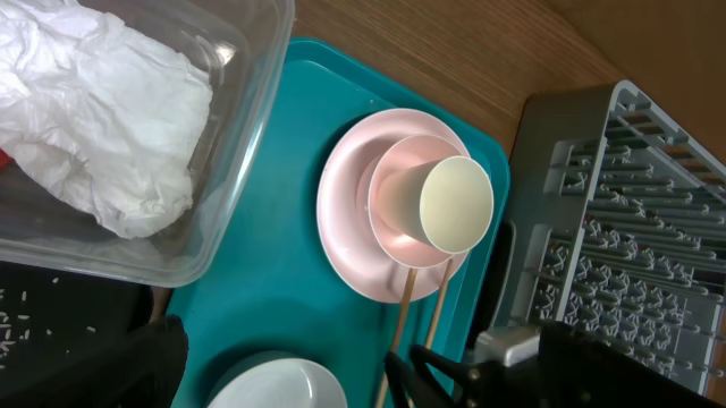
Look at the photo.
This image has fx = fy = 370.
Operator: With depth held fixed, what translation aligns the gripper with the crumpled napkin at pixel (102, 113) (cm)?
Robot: left: 16.2 cm and up: 2.4 cm
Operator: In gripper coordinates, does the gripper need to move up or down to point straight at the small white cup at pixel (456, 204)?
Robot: down
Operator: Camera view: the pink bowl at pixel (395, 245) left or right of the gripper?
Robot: right
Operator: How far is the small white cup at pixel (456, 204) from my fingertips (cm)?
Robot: roughly 20.9 cm
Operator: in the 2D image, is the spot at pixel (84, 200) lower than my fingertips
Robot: no
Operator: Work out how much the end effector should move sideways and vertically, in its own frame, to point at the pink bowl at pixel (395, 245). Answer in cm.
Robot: right: 2.7 cm and down: 10.2 cm
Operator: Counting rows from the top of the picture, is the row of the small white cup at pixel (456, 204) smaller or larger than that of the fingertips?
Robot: smaller
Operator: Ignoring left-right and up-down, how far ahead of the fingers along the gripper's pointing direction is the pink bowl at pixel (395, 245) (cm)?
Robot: roughly 20.5 cm
